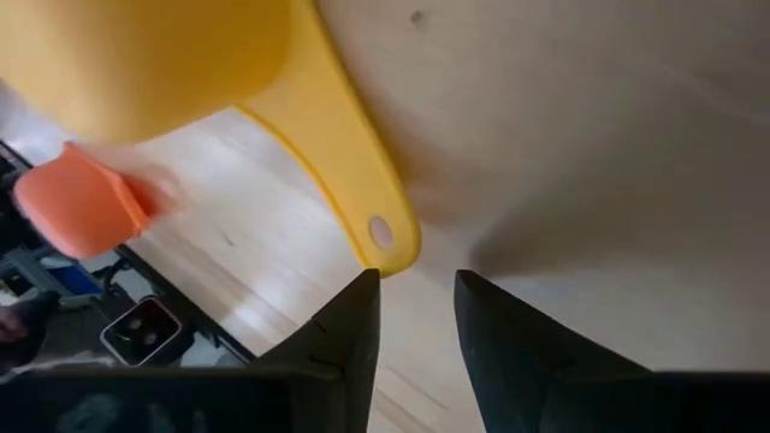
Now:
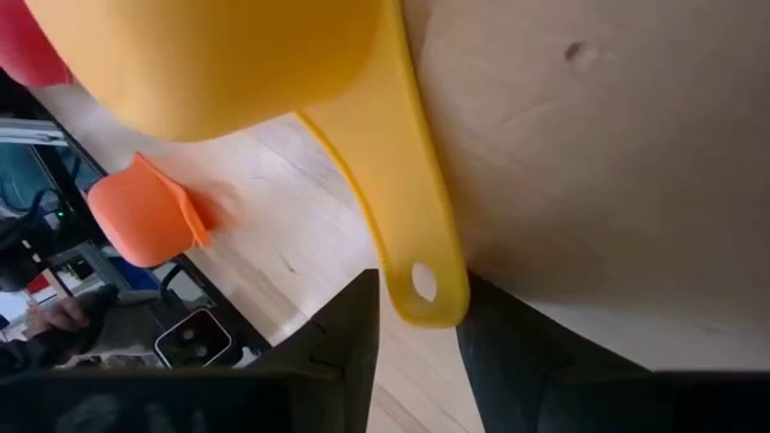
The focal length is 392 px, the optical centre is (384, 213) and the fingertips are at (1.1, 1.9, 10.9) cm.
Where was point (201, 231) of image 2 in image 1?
[140, 215]
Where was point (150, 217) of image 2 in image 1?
[85, 204]
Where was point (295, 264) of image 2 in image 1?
[232, 236]
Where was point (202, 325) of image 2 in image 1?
[150, 314]
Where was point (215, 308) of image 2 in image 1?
[163, 296]
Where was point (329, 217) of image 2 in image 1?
[268, 192]
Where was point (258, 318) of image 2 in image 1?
[204, 301]
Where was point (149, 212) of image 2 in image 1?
[83, 199]
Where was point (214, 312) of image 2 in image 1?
[162, 300]
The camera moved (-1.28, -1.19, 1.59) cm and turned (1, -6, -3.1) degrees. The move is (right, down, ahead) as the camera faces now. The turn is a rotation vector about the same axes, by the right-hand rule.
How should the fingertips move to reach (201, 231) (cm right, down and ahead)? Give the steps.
Same point in image 1: (140, 215)
Lens distortion: small
Without the rotation = (140, 215) rotated by (-1, 6, 3.1) degrees = (194, 210)
Disparity in y = 210 - 231 = -21 px
Pixels from centre = 210 - 213 = -3 px
Depth = (focal length * move down - pixels from centre * move ahead) / disparity = (392 * (-1.19) - (-3) * 1.59) / (-21) = (-466.48 - (-4.77)) / (-21) = -461.71 / (-21) = 22.0 cm
Right of the camera = (x - centre x) * depth / focal length = (201 - 384) * 22.0 / 392 = -10.3 cm
Down from the camera = (y - centre y) * depth / focal length = (231 - 213) * 22.0 / 392 = 1.0 cm
From the fingertips = (right, down, depth) - fingertips = (-10.3, 1.0, 22.0) - (1.1, 1.9, 10.9) = (-11.4, -0.9, 11.1) cm
Between the fingers? no
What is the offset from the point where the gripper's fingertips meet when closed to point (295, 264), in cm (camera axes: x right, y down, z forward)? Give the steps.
Same point in image 1: (232, 236)
Lens distortion: small
Without the rotation = (232, 236) rotated by (-1, 6, 3.1) degrees = (276, 235)
Disparity in y = 235 - 264 = -29 px
Pixels from centre = 235 - 213 = 22 px
Depth = (focal length * move down - pixels from centre * move ahead) / disparity = (392 * (-1.19) - 22 * 1.59) / (-29) = (-466.48 - 34.98) / (-29) = -501.46 / (-29) = 17.3 cm
Right of the camera = (x - centre x) * depth / focal length = (295 - 384) * 17.3 / 392 = -3.9 cm
Down from the camera = (y - centre y) * depth / focal length = (264 - 213) * 17.3 / 392 = 2.3 cm
From the fingertips = (right, down, depth) - fingertips = (-3.9, 2.3, 17.3) - (1.1, 1.9, 10.9) = (-5.0, 0.4, 6.4) cm
Between the fingers? no
